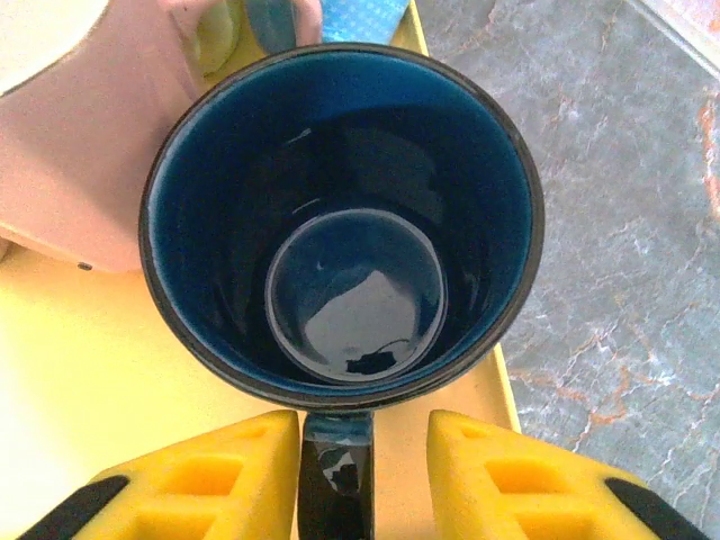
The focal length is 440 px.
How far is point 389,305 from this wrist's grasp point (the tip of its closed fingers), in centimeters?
7.0

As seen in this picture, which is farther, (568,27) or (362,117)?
(568,27)

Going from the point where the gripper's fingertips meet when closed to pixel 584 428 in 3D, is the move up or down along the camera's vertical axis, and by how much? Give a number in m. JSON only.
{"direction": "down", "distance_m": 0.025}

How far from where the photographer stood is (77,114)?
0.297 ft

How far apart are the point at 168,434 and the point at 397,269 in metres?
0.104

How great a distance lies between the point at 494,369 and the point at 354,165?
87 mm

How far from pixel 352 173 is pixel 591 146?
12.5 centimetres

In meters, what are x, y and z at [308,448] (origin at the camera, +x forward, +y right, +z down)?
(0.086, -0.011, 0.036)

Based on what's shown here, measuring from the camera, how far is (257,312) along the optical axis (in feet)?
0.497

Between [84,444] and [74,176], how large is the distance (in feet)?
0.364

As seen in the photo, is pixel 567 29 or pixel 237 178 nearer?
pixel 237 178

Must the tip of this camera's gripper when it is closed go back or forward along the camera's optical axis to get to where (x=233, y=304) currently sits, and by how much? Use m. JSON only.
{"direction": "forward", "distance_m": 0.043}

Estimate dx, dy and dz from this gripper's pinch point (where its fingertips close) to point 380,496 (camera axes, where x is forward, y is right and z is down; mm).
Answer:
(59, 5, 45)

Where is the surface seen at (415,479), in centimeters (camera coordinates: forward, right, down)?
(15.4, 1.8, 7.5)

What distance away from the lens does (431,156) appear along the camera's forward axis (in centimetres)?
12.9

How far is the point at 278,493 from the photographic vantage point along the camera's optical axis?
7.1 centimetres

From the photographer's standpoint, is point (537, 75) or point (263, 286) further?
point (537, 75)

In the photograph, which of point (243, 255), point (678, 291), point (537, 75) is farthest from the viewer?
point (537, 75)

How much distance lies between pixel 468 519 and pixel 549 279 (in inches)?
5.44

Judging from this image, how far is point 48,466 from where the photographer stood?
15.8 cm

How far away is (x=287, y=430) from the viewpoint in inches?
3.17

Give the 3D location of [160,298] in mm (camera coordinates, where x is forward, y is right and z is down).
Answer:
(92, -43, 7)

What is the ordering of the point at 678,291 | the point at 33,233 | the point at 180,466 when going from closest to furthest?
the point at 180,466 < the point at 33,233 < the point at 678,291

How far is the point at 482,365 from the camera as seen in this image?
16.3 cm

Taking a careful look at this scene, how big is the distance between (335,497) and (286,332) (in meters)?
0.078

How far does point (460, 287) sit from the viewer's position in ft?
0.467

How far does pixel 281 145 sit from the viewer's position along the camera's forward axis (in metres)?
0.131
